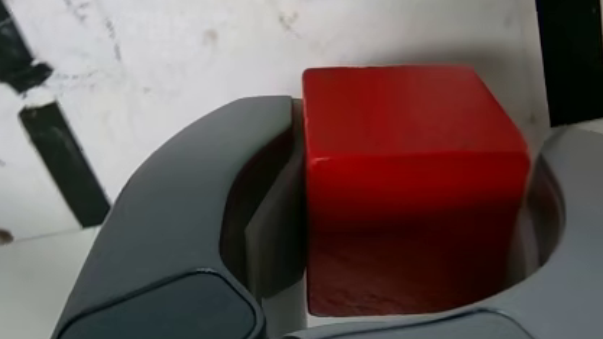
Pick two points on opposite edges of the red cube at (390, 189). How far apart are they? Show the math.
Physical size ≈ 3.6 cm
Edges: (307, 192), (527, 186)
Size in pixels = √((527 - 307)² + (192 - 186)²) = 220 px
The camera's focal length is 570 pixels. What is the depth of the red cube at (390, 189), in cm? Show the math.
Distance from the camera = focal length × physical size / size in pixels = 570 × 3.6 / 220 = 9.3 cm
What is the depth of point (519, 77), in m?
0.184
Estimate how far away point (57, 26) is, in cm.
20.2
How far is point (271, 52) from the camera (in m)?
0.194
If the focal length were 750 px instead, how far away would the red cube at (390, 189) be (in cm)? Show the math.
Distance from the camera = focal length × physical size / size in pixels = 750 × 3.6 / 220 = 12.3 cm
